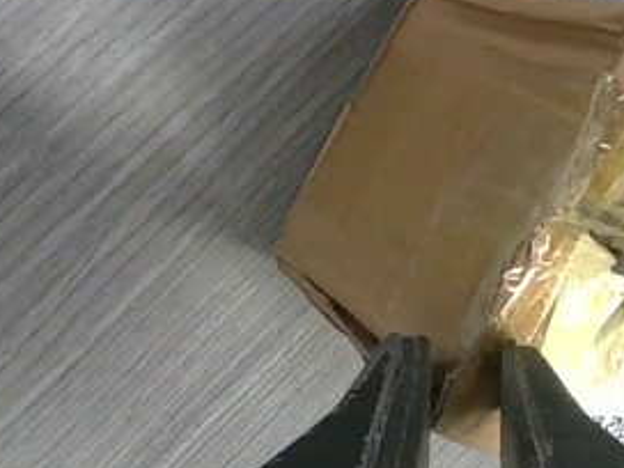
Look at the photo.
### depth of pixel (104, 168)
20 cm

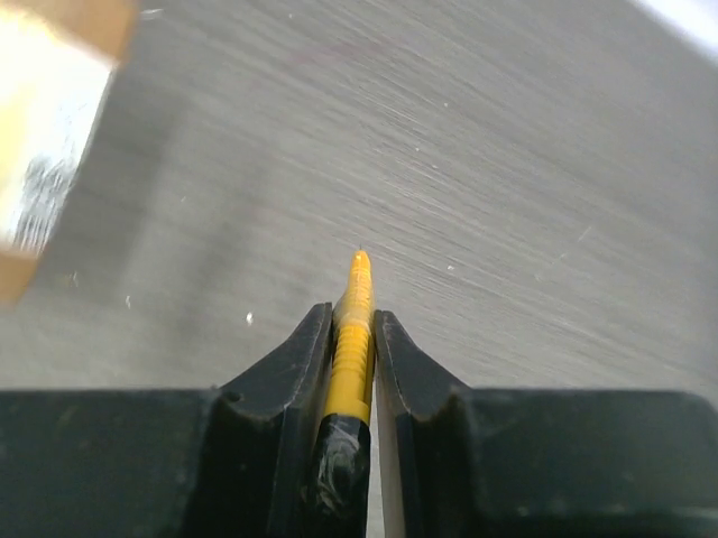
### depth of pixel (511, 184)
41 cm

